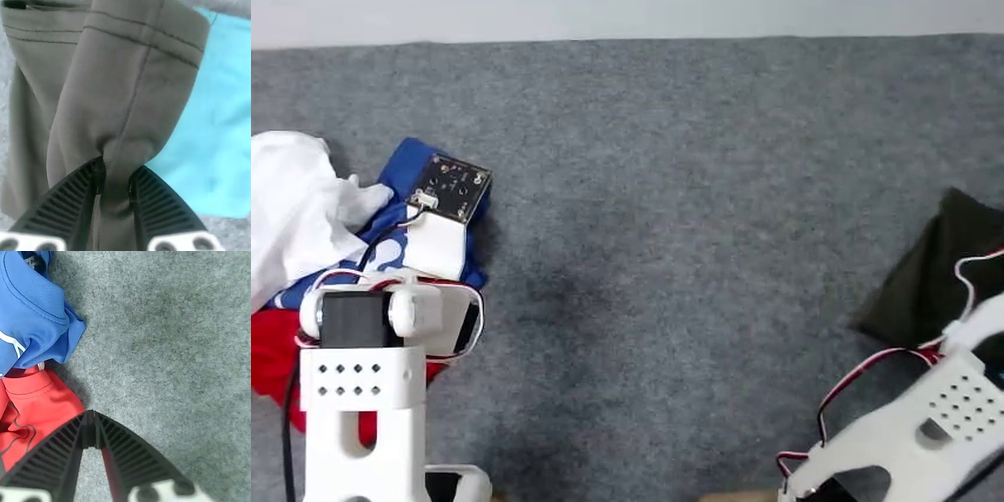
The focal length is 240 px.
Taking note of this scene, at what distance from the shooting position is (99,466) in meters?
0.242

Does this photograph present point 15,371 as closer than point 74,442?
No

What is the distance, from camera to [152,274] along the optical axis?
23.0cm

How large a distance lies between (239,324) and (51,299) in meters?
0.172

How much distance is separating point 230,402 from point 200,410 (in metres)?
0.029

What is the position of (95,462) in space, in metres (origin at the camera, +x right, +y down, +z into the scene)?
(-0.030, 0.088, 0.242)

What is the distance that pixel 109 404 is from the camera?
239 millimetres

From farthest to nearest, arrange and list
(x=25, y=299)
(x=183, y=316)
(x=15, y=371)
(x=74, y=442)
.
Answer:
(x=183, y=316) → (x=15, y=371) → (x=25, y=299) → (x=74, y=442)

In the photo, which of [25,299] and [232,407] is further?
[232,407]

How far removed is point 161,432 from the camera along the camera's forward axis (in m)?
0.239

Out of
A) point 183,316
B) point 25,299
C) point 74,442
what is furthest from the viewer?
point 183,316

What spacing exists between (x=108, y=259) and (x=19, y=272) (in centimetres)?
9.5

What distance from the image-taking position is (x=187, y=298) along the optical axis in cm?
23.1

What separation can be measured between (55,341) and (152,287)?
0.350 feet

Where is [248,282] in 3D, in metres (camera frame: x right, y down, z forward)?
(0.113, -0.087, 0.228)

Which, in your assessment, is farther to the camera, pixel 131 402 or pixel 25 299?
pixel 131 402

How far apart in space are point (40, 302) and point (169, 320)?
12.2 centimetres

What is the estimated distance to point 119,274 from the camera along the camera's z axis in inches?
9.10

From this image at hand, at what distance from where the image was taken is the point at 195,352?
23.4 centimetres

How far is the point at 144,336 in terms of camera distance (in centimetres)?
23.4

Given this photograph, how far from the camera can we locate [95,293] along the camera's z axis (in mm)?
233

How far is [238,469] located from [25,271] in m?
0.256

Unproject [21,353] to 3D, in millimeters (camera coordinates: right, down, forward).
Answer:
(-85, -19, 188)
